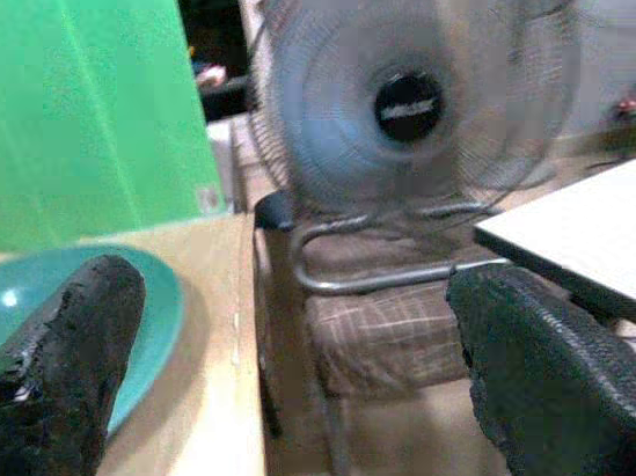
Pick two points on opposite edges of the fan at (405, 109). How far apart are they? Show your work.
Actual size ≈ 41.5 cm
Edges: (249, 109), (568, 109)
Apparent size = 568 - 249 = 319 px
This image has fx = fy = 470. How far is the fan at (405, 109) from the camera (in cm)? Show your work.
Depth = focal length × actual size / apparent size = 470 × 41.5 / 319 = 61.1 cm
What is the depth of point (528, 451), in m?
0.074
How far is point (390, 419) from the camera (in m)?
0.891
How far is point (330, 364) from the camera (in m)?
0.704
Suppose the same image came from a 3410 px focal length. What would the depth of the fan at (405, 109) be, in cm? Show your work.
Depth = focal length × actual size / apparent size = 3410 × 41.5 / 319 = 443.6 cm
